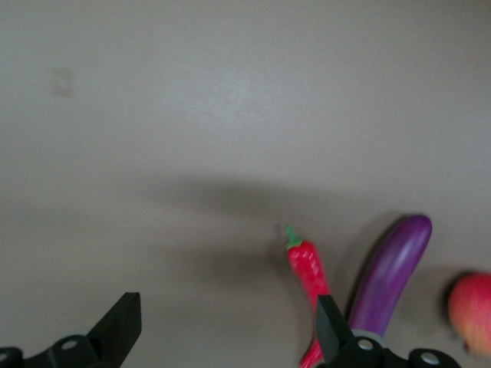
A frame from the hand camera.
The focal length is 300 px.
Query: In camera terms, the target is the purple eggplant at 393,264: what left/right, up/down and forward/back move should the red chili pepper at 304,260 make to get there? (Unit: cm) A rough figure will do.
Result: right by 9, then down by 0, then back by 2
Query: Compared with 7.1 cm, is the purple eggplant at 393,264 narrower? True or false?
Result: True.
